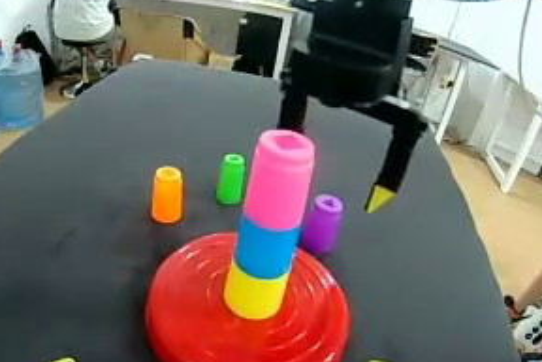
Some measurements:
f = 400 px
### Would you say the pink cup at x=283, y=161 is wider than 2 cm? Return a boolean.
true

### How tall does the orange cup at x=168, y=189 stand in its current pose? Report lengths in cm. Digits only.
4.9

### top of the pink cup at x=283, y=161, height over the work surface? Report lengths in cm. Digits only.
16.7

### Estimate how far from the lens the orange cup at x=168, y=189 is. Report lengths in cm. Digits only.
40.3

